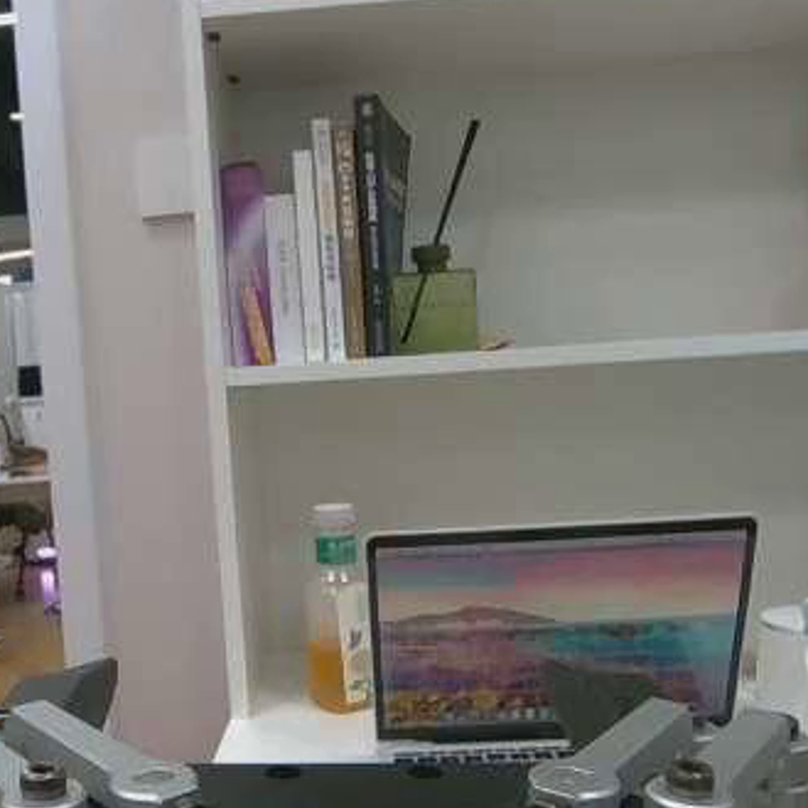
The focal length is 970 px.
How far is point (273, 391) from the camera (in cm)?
115.8
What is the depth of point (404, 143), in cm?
109.1
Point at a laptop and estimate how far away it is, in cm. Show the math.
Position in the image: (556, 629)
Opposite edges: (375, 644), (745, 624)
Size in pixels = sqrt((745 - 375)^2 + (644 - 624)^2) = 371 px
Actual size ≈ 29.7 cm
Distance = focal length * actual size / size in pixels = 970 * 29.7 / 371 = 77.7 cm
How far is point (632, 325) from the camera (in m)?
1.116
